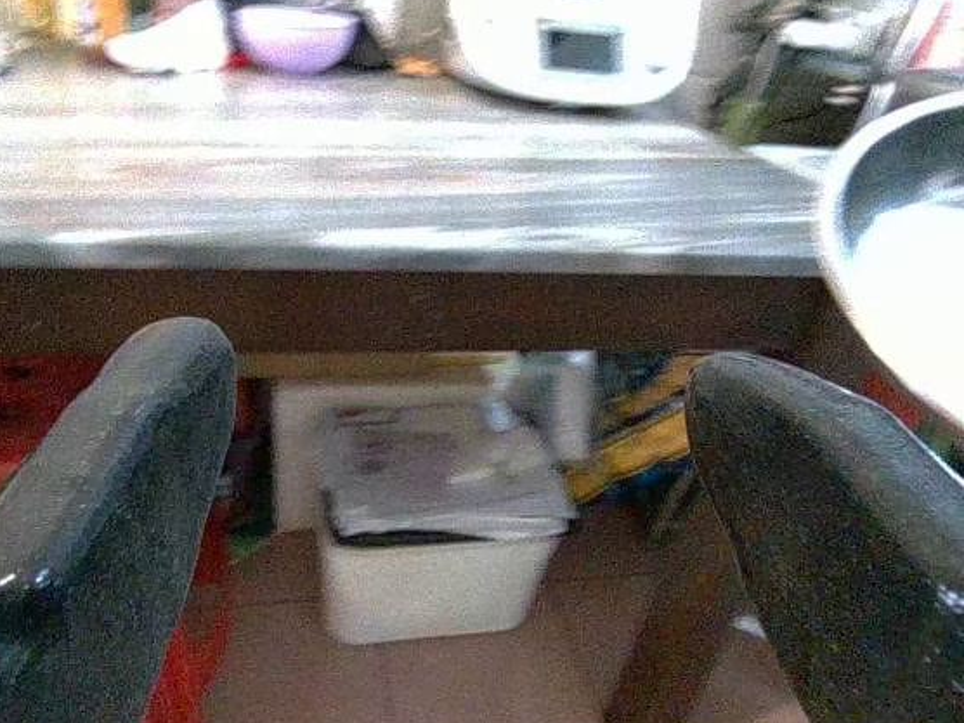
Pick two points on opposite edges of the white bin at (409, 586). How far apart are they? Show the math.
Actual span ≈ 29.6 cm
Edge pixels: (323, 582), (535, 593)
Span in the image = √((535 − 323)² + (593 − 582)²) = 212 px
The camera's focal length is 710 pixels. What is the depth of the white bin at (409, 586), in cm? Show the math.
Depth = focal length × actual span ÷ span in the image = 710 × 29.6 ÷ 212 = 99.1 cm
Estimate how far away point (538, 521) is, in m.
0.881
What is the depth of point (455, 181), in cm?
53.2
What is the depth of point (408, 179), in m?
0.522
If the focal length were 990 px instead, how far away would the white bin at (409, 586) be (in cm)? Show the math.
Depth = focal length × actual span ÷ span in the image = 990 × 29.6 ÷ 212 = 138.2 cm
